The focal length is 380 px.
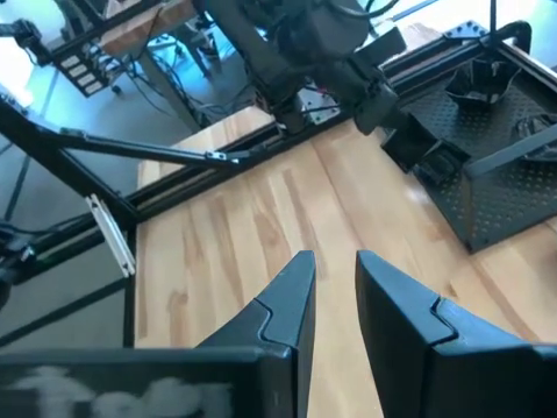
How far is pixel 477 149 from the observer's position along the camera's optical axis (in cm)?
53.1

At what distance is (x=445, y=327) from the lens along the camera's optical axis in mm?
63

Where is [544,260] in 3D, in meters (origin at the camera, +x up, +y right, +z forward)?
(-0.059, 0.308, 0.413)

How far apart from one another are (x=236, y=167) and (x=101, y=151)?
0.721ft

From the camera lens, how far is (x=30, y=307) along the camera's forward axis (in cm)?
209.7

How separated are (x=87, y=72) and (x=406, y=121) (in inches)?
60.52

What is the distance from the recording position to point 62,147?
0.60 m

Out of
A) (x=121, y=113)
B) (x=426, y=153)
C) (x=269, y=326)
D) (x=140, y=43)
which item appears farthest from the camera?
(x=121, y=113)

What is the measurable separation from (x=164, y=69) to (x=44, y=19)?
51.7 centimetres

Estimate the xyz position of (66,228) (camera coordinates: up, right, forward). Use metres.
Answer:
(-0.040, -0.431, 0.806)

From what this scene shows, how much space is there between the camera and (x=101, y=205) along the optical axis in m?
0.68

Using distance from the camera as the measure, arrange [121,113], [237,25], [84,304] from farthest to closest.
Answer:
[121,113]
[84,304]
[237,25]

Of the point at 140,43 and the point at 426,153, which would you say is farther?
the point at 140,43

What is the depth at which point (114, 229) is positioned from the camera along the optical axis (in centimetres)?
68.6

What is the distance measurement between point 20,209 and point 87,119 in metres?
0.83

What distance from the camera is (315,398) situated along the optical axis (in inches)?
17.08

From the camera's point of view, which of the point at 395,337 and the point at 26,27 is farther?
the point at 26,27

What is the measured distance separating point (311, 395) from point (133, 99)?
2984 mm

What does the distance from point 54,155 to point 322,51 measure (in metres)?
0.45

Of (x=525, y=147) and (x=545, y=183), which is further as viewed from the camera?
(x=545, y=183)

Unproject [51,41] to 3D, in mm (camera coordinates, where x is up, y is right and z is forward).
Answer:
(676, -912, 1584)

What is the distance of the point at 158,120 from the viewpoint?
2.61 m

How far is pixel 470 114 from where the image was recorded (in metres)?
0.57
